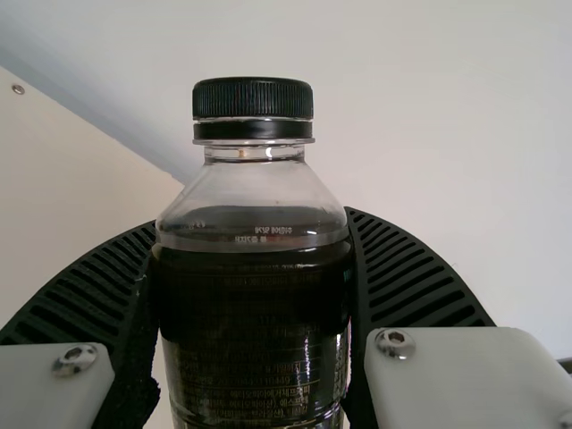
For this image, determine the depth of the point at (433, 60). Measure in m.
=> 0.535 m.
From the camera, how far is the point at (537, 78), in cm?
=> 54.4 cm.
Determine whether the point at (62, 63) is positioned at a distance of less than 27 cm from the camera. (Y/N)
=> N.
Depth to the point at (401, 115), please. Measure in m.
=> 0.602 m.
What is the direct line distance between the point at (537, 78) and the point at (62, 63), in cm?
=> 72.6 cm.
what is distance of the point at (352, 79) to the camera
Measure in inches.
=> 22.0 in.
